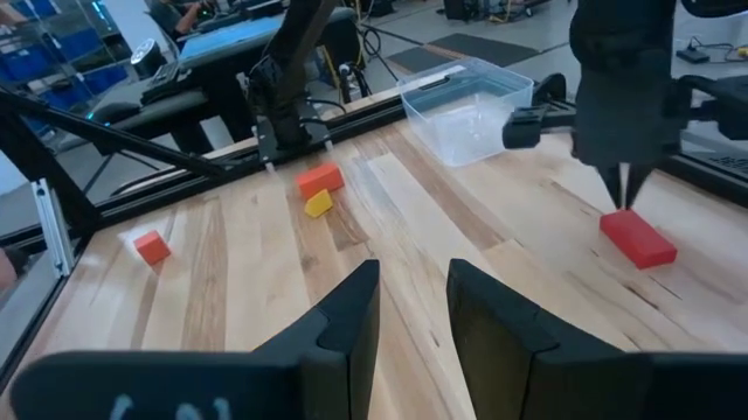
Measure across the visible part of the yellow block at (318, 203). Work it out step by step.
Actual size ≈ 3.8 cm
Opposite edges: (306, 212), (330, 196)
Size in the image = √((330 - 306)² + (212 - 196)²) = 29 px
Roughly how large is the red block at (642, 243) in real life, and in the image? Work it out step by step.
Actual size ≈ 6.0 cm
Opposite edges: (613, 213), (663, 264)
Size in the image = √((663 - 613)² + (264 - 213)²) = 71 px
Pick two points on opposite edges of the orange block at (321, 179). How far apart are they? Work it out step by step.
Actual size ≈ 6.0 cm
Opposite edges: (300, 188), (340, 172)
Size in the image = √((340 - 300)² + (188 - 172)²) = 43 px
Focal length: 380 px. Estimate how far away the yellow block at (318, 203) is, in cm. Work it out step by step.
Distance from the camera = focal length × actual size / size in the image = 380 × 3.8 / 29 = 49.8 cm
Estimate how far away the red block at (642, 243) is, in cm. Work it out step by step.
Distance from the camera = focal length × actual size / size in the image = 380 × 6.0 / 71 = 32.1 cm
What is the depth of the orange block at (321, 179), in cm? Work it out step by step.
Distance from the camera = focal length × actual size / size in the image = 380 × 6.0 / 43 = 53.0 cm
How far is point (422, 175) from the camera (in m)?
0.518
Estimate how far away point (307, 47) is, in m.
0.514
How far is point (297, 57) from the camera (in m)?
0.531
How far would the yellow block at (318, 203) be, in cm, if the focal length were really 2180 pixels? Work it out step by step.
Distance from the camera = focal length × actual size / size in the image = 2180 × 3.8 / 29 = 285.7 cm
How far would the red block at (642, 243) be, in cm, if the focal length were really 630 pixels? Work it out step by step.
Distance from the camera = focal length × actual size / size in the image = 630 × 6.0 / 71 = 53.2 cm
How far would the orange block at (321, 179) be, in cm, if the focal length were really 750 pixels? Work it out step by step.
Distance from the camera = focal length × actual size / size in the image = 750 × 6.0 / 43 = 104.7 cm
